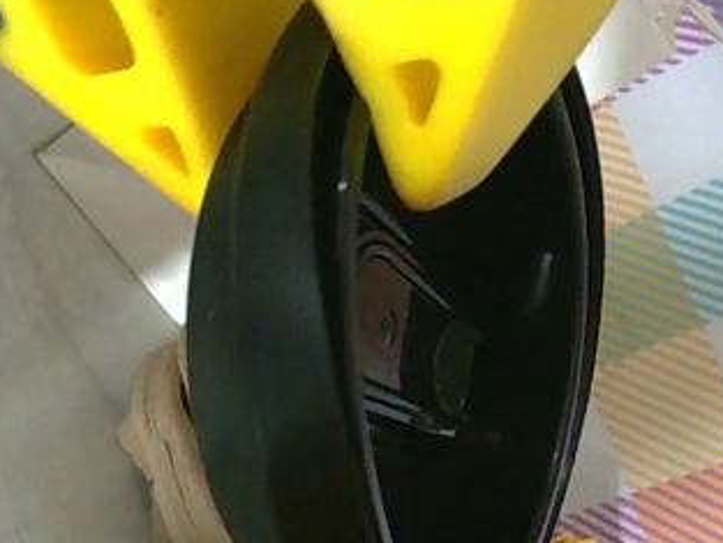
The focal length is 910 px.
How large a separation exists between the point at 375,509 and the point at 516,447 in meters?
0.073

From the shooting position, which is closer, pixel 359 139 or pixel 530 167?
pixel 359 139

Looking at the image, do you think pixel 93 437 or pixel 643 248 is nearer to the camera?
pixel 93 437

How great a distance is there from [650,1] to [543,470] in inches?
9.71

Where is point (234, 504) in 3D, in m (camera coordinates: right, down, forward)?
(-0.012, 0.023, 0.088)

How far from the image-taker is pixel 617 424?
2.026 ft

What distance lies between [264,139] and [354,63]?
0.033 feet

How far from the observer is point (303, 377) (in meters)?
0.075

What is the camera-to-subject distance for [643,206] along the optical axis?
2.060 ft

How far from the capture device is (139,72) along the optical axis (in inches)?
3.56

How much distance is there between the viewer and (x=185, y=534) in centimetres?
34.6

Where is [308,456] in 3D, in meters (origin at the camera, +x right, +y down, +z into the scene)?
(-0.005, 0.016, 0.077)

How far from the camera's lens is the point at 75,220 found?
43.4 cm

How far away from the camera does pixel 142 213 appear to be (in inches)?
16.87

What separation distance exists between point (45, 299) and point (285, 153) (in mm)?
349

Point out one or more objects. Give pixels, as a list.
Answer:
- black lid (382, 350)

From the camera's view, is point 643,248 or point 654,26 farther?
point 643,248

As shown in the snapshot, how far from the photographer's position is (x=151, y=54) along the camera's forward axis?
0.289 feet
